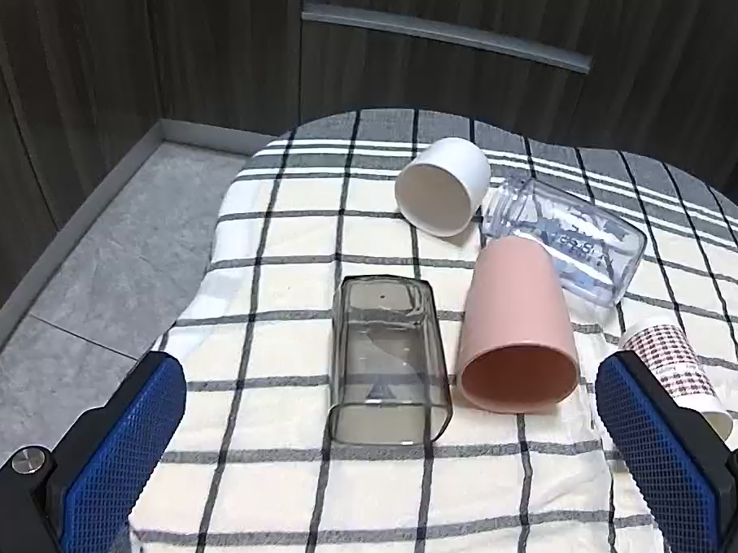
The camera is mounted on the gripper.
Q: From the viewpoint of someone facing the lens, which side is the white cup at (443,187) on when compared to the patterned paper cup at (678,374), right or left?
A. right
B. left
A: A. right
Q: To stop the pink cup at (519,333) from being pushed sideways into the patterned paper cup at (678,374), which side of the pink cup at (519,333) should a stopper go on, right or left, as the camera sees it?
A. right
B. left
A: A. right
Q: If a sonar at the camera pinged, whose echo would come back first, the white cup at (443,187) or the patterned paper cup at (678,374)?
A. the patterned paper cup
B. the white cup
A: A. the patterned paper cup
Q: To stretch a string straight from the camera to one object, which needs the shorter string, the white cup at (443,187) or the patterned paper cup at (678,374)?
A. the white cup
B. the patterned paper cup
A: B. the patterned paper cup
